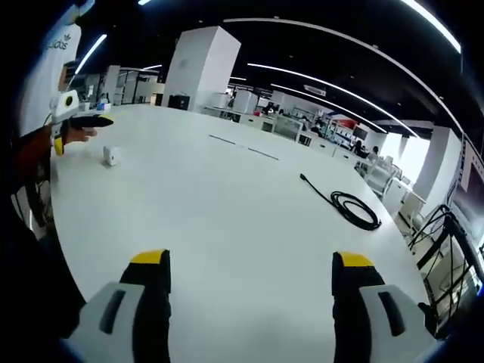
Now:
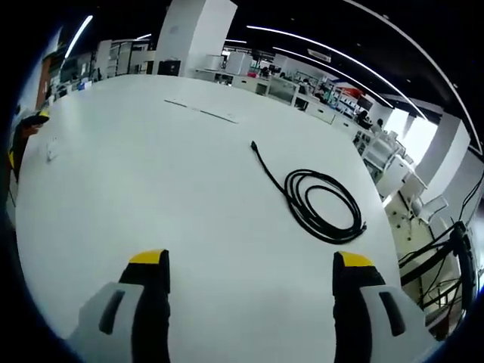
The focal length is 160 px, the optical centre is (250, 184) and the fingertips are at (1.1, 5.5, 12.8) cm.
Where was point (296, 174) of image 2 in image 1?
[333, 194]
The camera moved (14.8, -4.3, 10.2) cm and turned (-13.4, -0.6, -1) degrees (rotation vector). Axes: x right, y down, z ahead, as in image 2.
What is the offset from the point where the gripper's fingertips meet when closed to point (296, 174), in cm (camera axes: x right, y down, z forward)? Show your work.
In image 1: (333, 194)
Lens distortion: too large to triangulate
Depth ~ 27.6 cm
Right of the camera ~ 8.1 cm
Down from the camera ~ -1.8 cm
From the fingertips = (right, down, depth) - fingertips = (8.1, -1.8, 27.6) - (1.1, 5.5, 12.8) = (7.0, -7.3, 14.8) cm
Would the fingertips close on that exact spot? no
